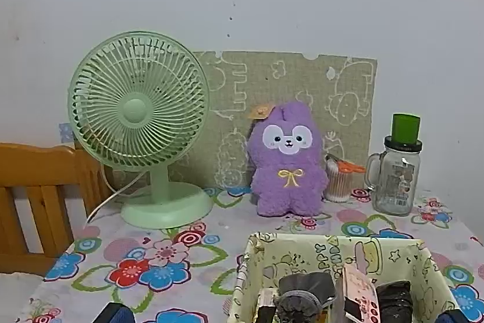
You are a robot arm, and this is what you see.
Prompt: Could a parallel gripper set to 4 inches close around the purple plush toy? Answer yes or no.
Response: No.

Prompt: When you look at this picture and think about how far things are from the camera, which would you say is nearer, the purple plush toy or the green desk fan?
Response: green desk fan

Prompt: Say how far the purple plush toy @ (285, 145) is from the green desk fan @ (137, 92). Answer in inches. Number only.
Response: 11.3

